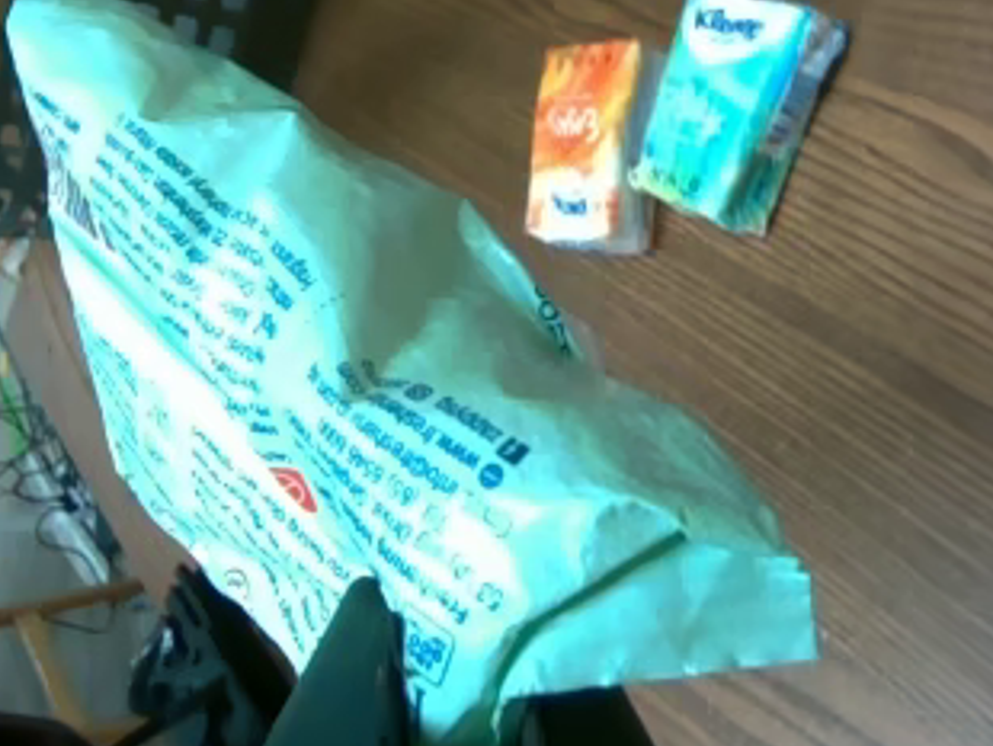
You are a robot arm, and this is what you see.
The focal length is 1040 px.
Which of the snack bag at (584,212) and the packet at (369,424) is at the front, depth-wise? the packet
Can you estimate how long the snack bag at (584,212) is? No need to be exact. 3 inches
